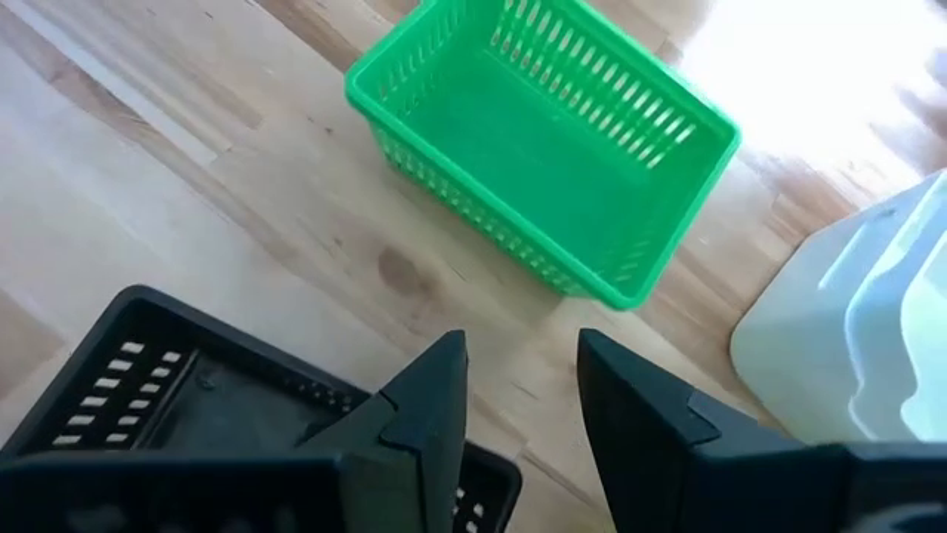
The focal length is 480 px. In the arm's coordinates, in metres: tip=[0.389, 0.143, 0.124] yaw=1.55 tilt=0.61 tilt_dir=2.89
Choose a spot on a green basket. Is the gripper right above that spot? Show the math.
Green basket: pixel (527, 111)
Going straight down, the gripper lands at: (459, 368)
Offset right in the picture ≈ 0.039 m
Offset up in the picture ≈ 0.148 m
Picture right, in the arm's axes = (cos(yaw), sin(yaw)) = (cos(1.55), sin(1.55)) = (0.021, 1.000)
Picture up, in the arm's axes = (-sin(yaw), cos(yaw)) = (-1.000, 0.021)
Move = offset right * picture right + offset up * picture up = 0.039 * (0.021, 1.000) + 0.148 * (-1.000, 0.021) = (-0.147, 0.042) m
New position = tip + move = (0.389, 0.143) + (-0.147, 0.042) = (0.242, 0.185) m
Length of the move = sqrt((-0.147)^2 + 0.042^2) = 0.153 m
Lined up (within 0.02 m)? 0.153 >= 0.02, so no
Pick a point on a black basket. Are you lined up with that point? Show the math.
Black basket: pixel (126, 400)
Going straight down, the gripper lands at: (459, 368)
Offset right in the picture ≈ -0.133 m
Offset up in the picture ≈ -0.015 m
Picture right, in the arm's axes = (cos(yaw), sin(yaw)) = (cos(1.55), sin(1.55)) = (0.021, 1.000)
Picture up, in the arm's axes = (-sin(yaw), cos(yaw)) = (-1.000, 0.021)
Move = offset right * picture right + offset up * picture up = -0.133 * (0.021, 1.000) + (-0.015) * (-1.000, 0.021) = (0.012, -0.133) m
New position = tip + move = (0.389, 0.143) + (0.012, -0.133) = (0.401, 0.010) m
Length of the move = sqrt(0.012^2 + (-0.133)^2) = 0.134 m
Lined up (within 0.02 m)? 0.134 >= 0.02, so no
